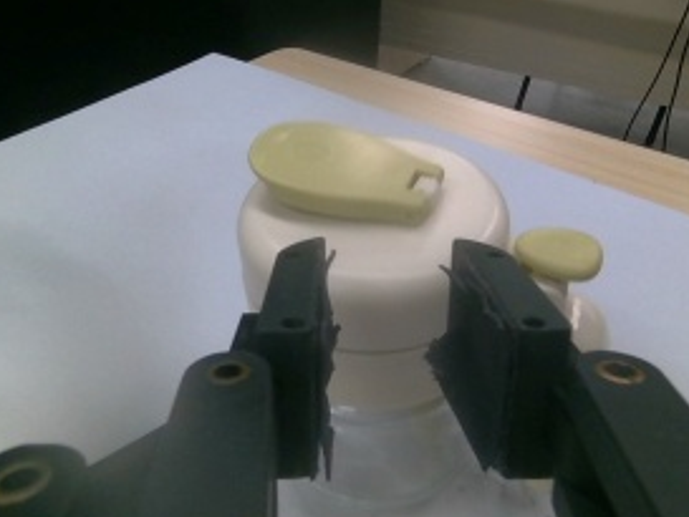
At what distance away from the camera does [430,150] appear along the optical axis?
0.565 feet

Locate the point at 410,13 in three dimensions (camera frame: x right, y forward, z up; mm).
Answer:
(188, 1553, 700)

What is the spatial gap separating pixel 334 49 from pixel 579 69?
0.614 meters

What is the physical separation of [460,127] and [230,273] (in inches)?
9.85

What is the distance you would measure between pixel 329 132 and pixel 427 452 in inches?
4.42

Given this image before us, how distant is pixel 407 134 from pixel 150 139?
0.201m

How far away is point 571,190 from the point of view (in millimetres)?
346

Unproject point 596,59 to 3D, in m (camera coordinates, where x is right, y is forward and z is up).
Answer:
(0.613, 1.321, 0.484)

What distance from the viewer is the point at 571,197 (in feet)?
1.116

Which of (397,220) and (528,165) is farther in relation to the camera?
(528,165)

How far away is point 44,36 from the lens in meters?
0.769

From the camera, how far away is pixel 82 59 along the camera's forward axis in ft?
2.701

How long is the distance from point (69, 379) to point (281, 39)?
3.306 feet

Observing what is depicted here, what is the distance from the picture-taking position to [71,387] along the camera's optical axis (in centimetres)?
25.3

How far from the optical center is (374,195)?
0.143 metres

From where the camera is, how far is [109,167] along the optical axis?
1.313 ft

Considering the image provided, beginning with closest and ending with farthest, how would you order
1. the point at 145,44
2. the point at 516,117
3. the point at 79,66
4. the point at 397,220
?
the point at 397,220, the point at 516,117, the point at 79,66, the point at 145,44

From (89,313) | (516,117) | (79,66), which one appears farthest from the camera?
(79,66)

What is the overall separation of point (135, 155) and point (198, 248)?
0.446ft

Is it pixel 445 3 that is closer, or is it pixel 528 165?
pixel 528 165

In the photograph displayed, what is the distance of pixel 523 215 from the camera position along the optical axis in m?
0.330

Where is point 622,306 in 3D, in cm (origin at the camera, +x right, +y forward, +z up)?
(13.7, 27.1, -2.4)

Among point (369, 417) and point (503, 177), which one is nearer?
point (369, 417)
